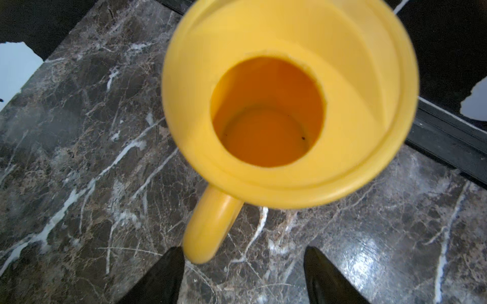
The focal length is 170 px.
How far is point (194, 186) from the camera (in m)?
0.176
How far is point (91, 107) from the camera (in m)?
0.200
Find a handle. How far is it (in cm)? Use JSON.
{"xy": [217, 209], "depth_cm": 6.7}
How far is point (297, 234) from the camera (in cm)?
16.3
